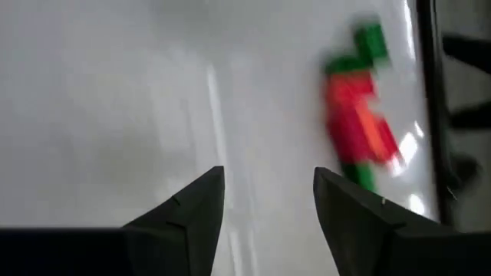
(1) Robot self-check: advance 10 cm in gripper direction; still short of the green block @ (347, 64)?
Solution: yes
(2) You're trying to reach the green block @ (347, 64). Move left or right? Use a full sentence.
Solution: With respect to the fingers, the green block @ (347, 64) is located on the right.
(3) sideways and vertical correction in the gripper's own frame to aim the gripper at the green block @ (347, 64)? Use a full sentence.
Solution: It's 11.6 cm to the right and 3.4 cm up in the gripper's frame.
